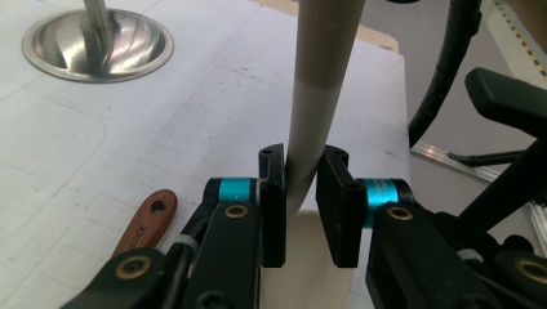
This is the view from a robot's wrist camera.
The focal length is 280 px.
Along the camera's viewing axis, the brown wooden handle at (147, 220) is 18.7 centimetres out.
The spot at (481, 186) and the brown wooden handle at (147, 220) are 139.7 centimetres apart.
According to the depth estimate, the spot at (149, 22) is 34.7 centimetres from the camera.
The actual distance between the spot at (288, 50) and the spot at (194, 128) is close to 19.5 centimetres.
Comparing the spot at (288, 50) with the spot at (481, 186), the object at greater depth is the spot at (481, 186).
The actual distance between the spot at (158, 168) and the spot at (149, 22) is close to 22.0 centimetres.
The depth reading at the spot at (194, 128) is 26.5 centimetres.
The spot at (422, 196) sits 108.8 centimetres from the camera.
